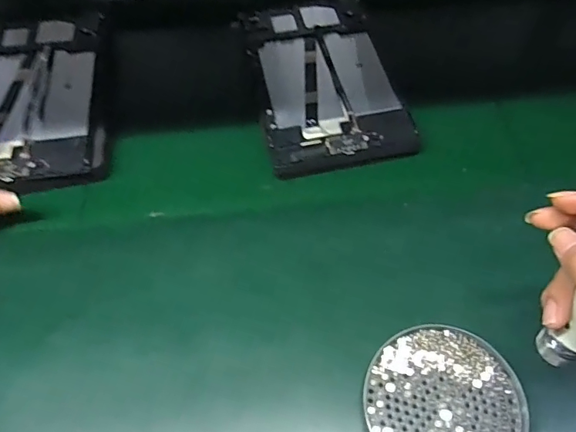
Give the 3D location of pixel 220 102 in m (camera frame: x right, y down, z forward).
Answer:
(-0.079, -0.135, 0.577)

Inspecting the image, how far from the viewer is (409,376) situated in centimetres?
36.4

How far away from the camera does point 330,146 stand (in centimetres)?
47.7

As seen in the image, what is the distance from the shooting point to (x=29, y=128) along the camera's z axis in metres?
0.50

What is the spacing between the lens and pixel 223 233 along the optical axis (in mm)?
468

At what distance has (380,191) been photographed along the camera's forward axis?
468mm

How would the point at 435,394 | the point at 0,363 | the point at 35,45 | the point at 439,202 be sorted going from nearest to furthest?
1. the point at 435,394
2. the point at 0,363
3. the point at 439,202
4. the point at 35,45

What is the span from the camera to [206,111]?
57.2 centimetres

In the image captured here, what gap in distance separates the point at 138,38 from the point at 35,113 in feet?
0.62

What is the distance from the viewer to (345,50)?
54.9 cm

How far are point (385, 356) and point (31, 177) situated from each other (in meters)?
0.37

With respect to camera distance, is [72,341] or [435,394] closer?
[435,394]

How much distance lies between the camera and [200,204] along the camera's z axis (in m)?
0.48

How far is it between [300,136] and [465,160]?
171mm

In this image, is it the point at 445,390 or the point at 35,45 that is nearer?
the point at 445,390

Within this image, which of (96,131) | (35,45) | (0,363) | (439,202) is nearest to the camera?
(0,363)

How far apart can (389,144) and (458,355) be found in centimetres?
21.2

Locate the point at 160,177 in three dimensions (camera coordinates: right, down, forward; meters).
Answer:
(-0.130, -0.039, 0.502)

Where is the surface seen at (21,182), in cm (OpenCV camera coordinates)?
(-25.4, -3.2, 47.3)

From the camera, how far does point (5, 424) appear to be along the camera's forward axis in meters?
0.37

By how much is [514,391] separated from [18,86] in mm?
567

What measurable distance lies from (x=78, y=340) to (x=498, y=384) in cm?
33.7

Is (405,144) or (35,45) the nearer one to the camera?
(405,144)
